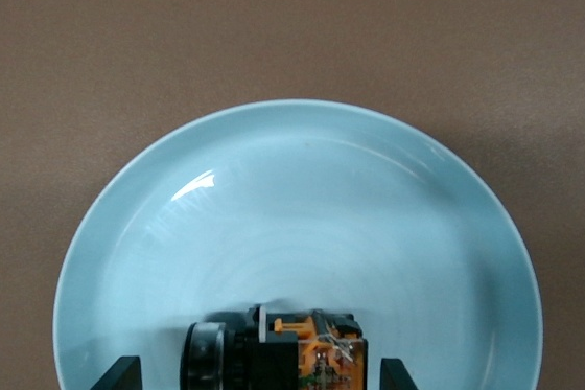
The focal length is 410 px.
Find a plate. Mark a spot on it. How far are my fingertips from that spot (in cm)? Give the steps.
Where the fingertips would meet: pixel (261, 380), depth ≈ 16.4 cm
Plate: pixel (290, 206), depth ≈ 15.8 cm
Ahead = object depth − fingertip depth = 15.8 − 16.4 = -0.6 cm
Right of the fingertips ≈ 1.2 cm
Down from the fingertips ≈ -7.0 cm
Total distance = √(ahead² + right² + down²) = √((-0.6)² + 1.2² + (-7.0)²) = 7.1 cm
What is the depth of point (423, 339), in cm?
16.5
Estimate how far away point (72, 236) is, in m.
0.168
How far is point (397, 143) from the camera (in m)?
0.147
